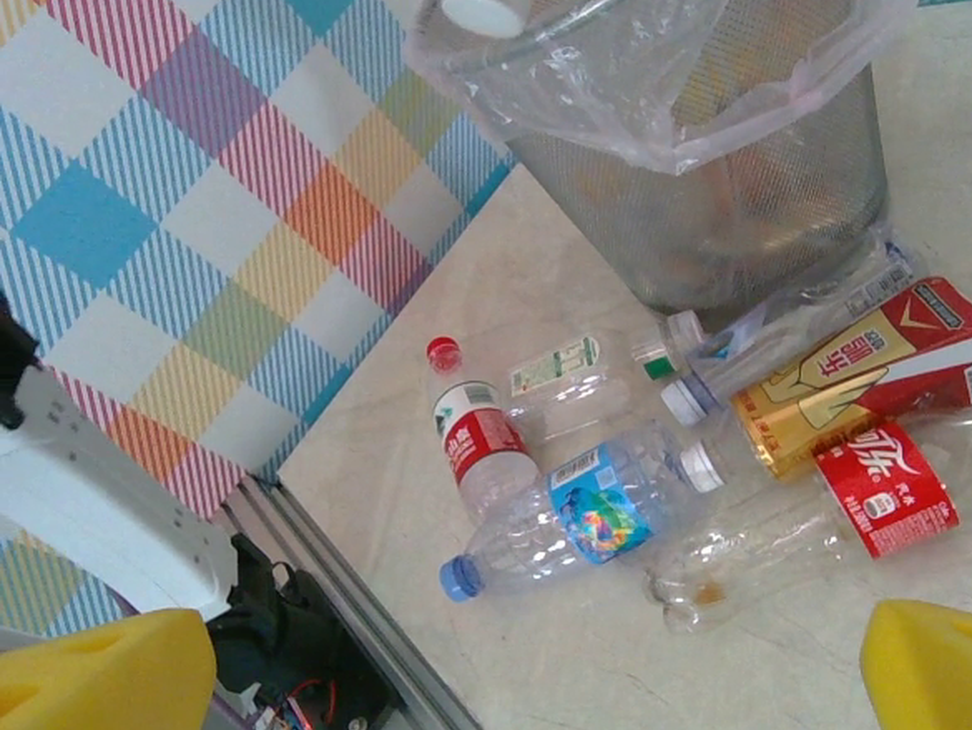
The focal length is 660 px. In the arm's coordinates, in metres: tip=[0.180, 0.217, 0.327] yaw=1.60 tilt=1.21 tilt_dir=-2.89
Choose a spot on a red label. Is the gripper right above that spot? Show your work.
Red label: pixel (881, 478)
Where the gripper would land: below the picture
Gap right in the picture: about 0.056 m
Gap up in the picture: about 0.142 m
Picture right, in the arm's axes = (cos(yaw), sin(yaw)) = (cos(1.60), sin(1.60)) = (-0.029, 1.000)
Picture up, in the arm's axes = (-sin(yaw), cos(yaw)) = (-1.000, -0.029)
Move = gap right * picture right + gap up * picture up = 0.056 * (-0.029, 1.000) + 0.142 * (-1.000, -0.029) = (-0.144, 0.052) m
Goal = tip + move = (0.180, 0.217) + (-0.144, 0.052) = (0.036, 0.269) m
Distance to move = sqrt((-0.144)^2 + 0.052^2) = 0.153 m
Lined up (within 0.02 m)? 0.153 >= 0.02, so no
